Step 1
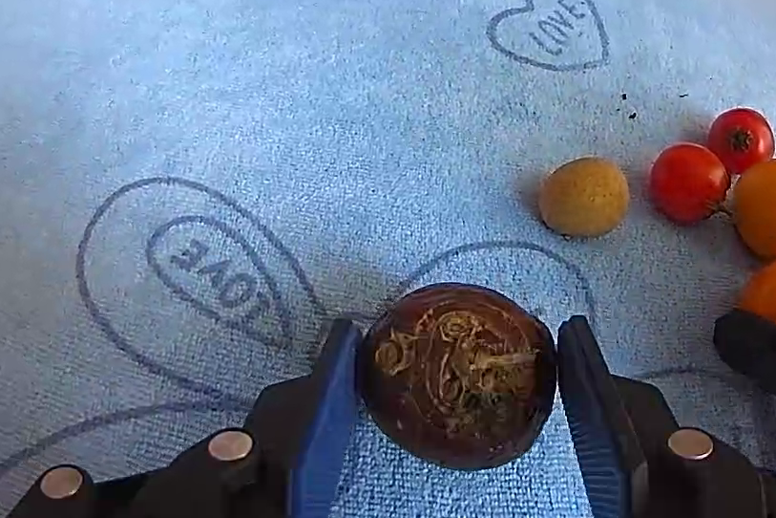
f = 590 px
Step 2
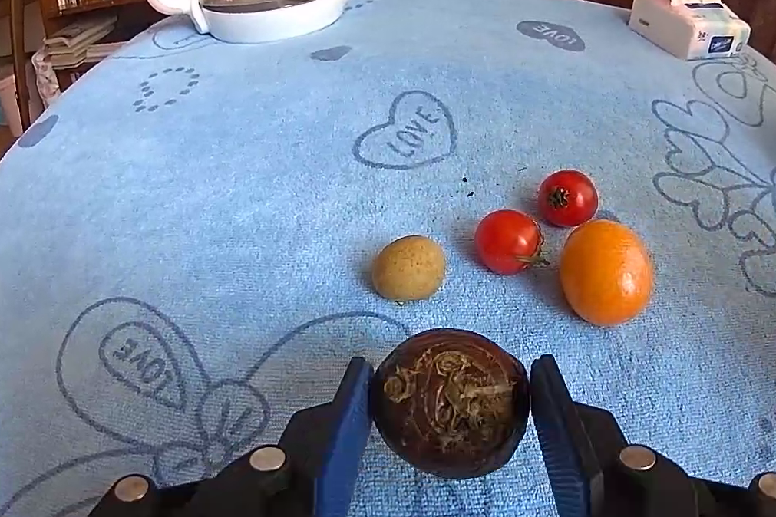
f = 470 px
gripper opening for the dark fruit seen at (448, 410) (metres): 0.04
